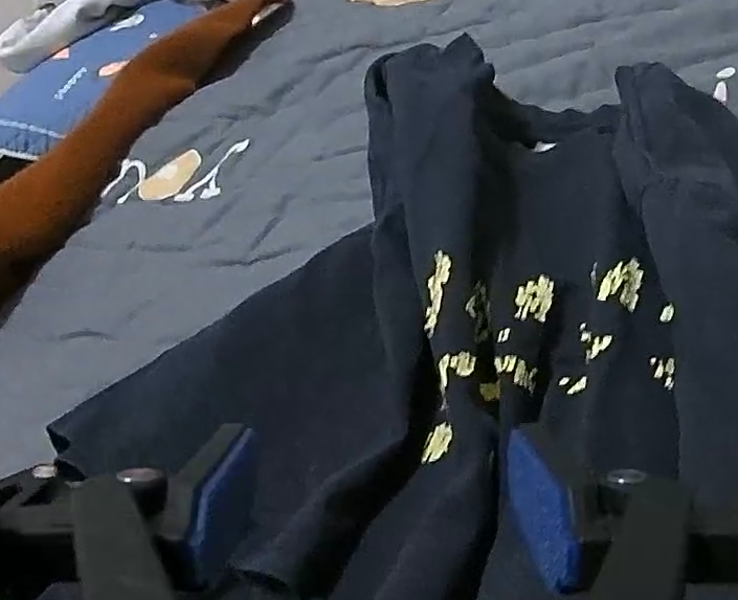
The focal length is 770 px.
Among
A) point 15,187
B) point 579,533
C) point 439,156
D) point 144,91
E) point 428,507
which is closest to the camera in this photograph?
point 579,533

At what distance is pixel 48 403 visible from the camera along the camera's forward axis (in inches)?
17.83

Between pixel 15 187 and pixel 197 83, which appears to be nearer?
pixel 15 187

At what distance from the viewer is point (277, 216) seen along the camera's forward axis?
50.8cm

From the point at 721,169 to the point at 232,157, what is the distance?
16.27 inches

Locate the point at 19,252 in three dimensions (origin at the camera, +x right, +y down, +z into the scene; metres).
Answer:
(-0.294, -0.037, 0.609)

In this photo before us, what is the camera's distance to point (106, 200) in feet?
2.196

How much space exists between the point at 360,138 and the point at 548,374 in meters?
0.296

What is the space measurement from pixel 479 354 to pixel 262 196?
0.891 ft

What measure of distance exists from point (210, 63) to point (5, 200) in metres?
0.273

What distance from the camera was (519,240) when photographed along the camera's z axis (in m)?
0.334

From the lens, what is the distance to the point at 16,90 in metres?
0.990

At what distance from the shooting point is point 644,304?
29.1 cm

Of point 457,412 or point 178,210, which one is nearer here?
point 457,412

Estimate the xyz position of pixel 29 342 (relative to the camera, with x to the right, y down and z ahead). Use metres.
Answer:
(-0.248, 0.033, 0.533)

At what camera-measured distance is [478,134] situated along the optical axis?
1.163 ft

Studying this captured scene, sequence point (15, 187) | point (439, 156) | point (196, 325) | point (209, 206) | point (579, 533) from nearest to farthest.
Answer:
point (579, 533) → point (439, 156) → point (196, 325) → point (209, 206) → point (15, 187)

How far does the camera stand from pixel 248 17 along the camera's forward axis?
82.7 cm

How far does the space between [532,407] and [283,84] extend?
478 millimetres

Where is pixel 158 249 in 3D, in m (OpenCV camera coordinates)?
(-0.153, -0.036, 0.555)

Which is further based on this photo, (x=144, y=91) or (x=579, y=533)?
(x=144, y=91)

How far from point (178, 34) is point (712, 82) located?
1.889 feet

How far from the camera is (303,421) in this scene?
0.334 meters
